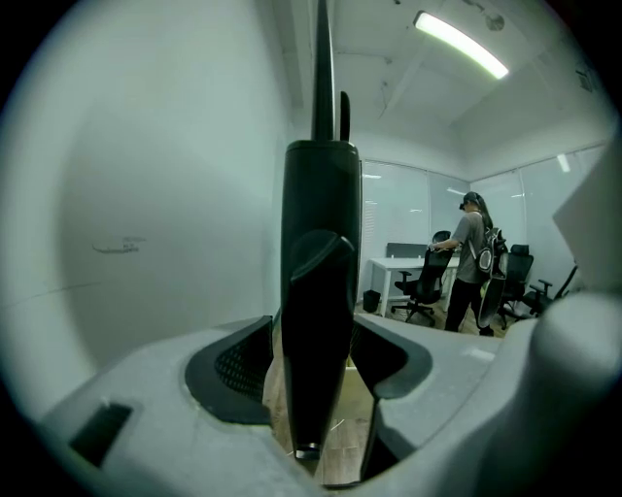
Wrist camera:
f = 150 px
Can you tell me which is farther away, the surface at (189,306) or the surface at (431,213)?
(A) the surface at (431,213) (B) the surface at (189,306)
A

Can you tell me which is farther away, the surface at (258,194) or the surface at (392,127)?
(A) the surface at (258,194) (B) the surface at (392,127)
B

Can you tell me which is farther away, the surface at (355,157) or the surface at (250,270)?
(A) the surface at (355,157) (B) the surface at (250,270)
B

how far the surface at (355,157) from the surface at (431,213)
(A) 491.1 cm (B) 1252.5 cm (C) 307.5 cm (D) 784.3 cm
C

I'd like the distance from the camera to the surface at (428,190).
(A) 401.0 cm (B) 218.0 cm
B

